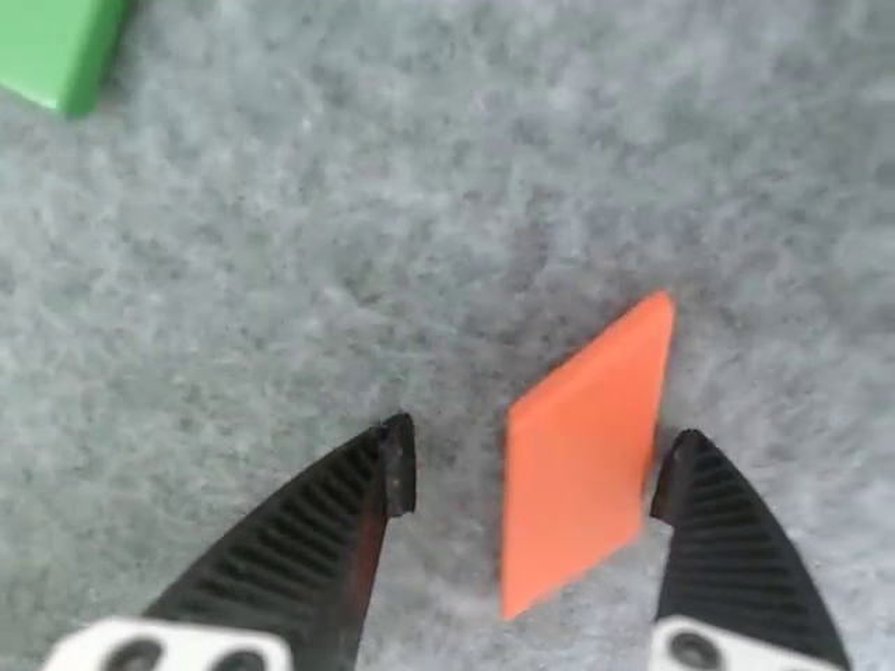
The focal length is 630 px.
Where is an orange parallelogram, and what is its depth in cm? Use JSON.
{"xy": [582, 429], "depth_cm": 10.9}
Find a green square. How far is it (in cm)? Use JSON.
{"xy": [58, 42], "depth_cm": 8.0}
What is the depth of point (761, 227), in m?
0.11
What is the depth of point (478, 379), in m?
0.11
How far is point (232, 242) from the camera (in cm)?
10.0
